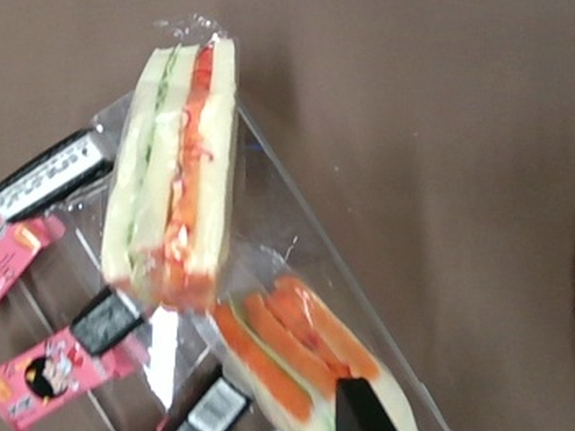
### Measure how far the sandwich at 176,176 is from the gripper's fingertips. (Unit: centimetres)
13.4 centimetres.

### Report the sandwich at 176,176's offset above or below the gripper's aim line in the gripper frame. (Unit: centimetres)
Up: 3.3 centimetres.

